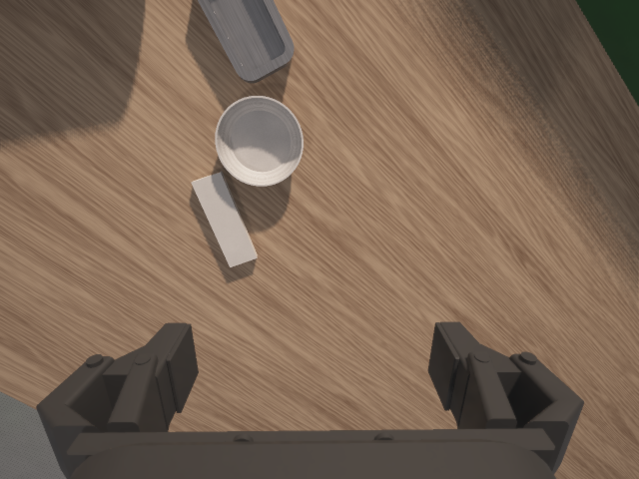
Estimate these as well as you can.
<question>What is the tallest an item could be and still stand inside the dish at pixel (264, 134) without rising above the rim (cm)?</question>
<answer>1.5 centimeters.</answer>
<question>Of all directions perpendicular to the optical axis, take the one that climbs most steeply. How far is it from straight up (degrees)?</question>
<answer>71 degrees.</answer>
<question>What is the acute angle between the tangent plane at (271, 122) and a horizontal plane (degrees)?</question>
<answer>0 degrees.</answer>
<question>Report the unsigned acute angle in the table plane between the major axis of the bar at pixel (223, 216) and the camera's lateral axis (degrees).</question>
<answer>72 degrees.</answer>
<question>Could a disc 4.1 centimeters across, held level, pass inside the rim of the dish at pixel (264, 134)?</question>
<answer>Yes.</answer>
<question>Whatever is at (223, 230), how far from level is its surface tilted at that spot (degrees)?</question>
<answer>0 degrees.</answer>
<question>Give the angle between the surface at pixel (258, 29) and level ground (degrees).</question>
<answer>0 degrees.</answer>
